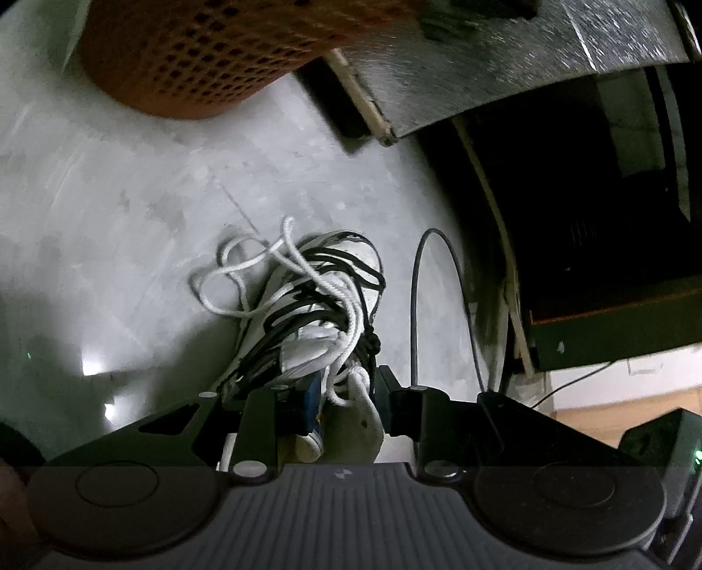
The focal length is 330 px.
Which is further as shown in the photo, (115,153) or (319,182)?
(319,182)

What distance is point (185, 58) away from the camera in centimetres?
14.5

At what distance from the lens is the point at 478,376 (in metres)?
0.671

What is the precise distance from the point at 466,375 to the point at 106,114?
26.67 inches

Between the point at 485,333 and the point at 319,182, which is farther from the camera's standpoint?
the point at 485,333

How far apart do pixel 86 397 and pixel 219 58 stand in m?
0.221

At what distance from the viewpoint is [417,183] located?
57.4cm

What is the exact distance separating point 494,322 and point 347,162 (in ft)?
2.156

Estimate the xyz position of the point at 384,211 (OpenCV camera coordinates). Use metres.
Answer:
(0.053, -0.116, 0.450)

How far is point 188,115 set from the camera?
0.215 meters

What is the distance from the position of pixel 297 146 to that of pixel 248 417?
31.5 cm

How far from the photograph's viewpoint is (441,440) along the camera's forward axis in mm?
71

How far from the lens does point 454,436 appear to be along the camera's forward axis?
0.238 ft

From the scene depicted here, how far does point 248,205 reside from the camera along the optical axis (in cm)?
26.8

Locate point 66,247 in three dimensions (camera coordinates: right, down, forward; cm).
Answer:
(-17.1, -2.8, 14.5)

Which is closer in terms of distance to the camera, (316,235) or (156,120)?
(156,120)

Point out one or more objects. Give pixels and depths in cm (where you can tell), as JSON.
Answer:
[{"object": "white shoe", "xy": [360, 262]}, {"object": "silvery panel", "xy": [482, 65], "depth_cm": 26.4}, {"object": "orange perforated basket", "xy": [210, 57], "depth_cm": 15.2}, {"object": "grey cable", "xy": [414, 307]}, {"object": "loose white lace", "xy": [228, 267]}]

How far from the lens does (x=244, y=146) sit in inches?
10.72
